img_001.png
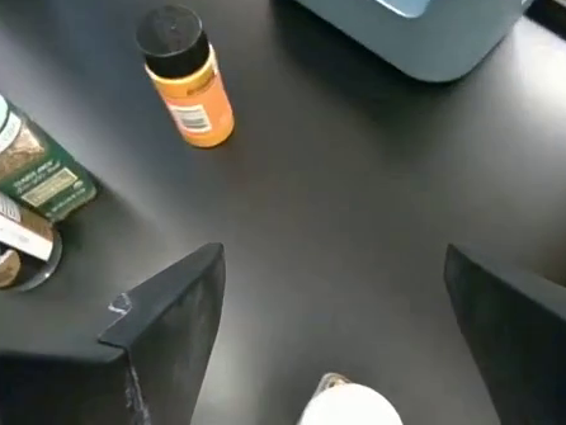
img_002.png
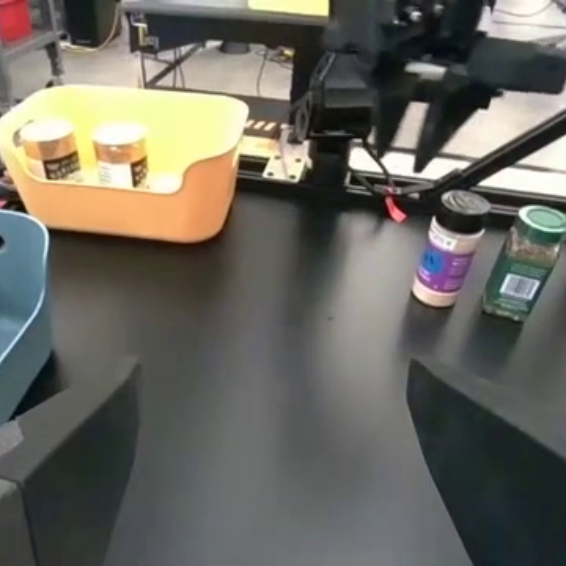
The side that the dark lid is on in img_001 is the left.
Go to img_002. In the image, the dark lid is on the right.
